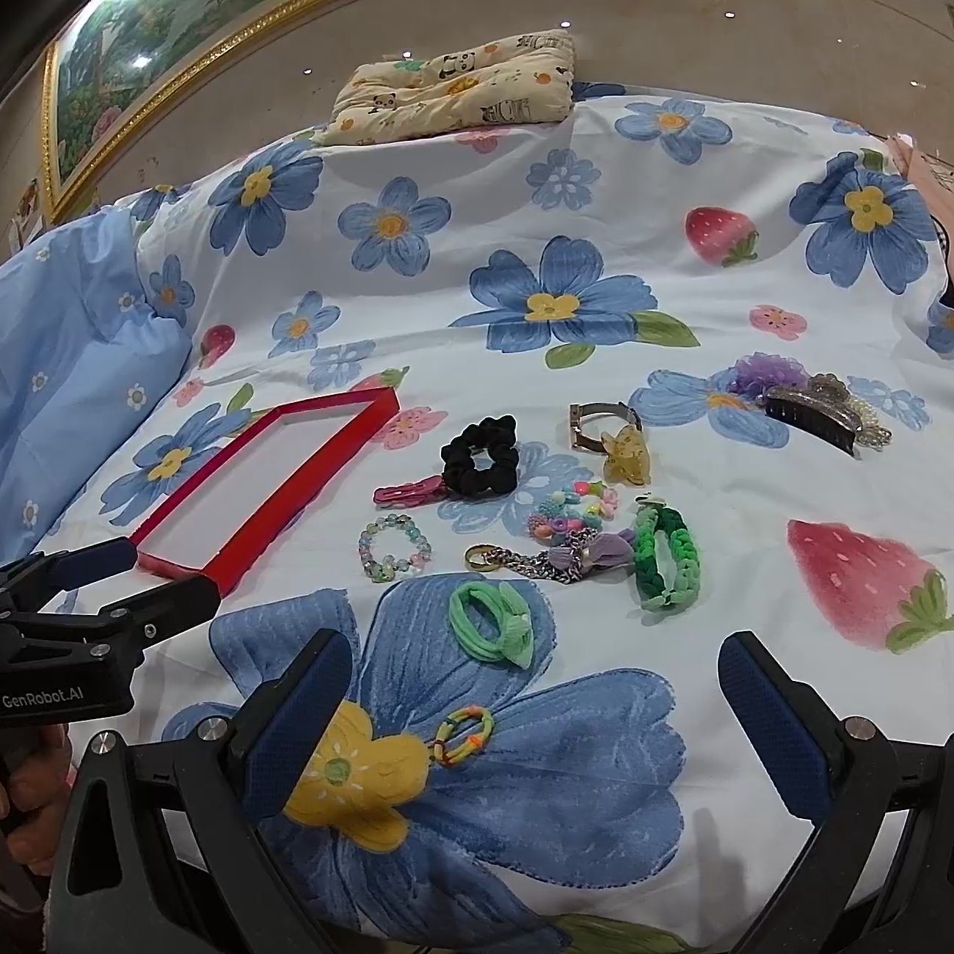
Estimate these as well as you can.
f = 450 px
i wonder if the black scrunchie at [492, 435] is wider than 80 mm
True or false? false
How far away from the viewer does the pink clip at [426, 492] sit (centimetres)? around 32.8 cm
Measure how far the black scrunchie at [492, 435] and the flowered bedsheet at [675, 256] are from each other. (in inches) around 17.9 in
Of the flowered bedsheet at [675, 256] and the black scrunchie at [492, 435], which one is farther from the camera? the flowered bedsheet
